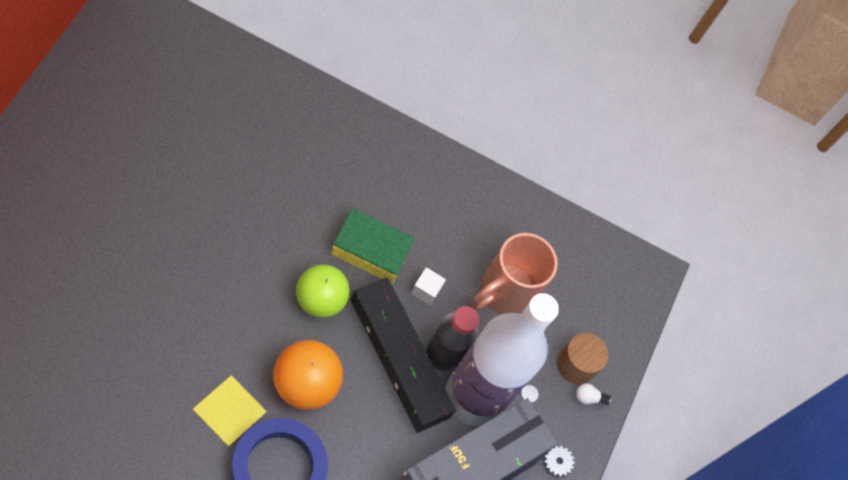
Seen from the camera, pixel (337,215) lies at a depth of 1.69 metres.
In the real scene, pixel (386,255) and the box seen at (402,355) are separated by 0.13 metres, point to point.
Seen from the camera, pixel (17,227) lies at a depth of 1.59 metres.
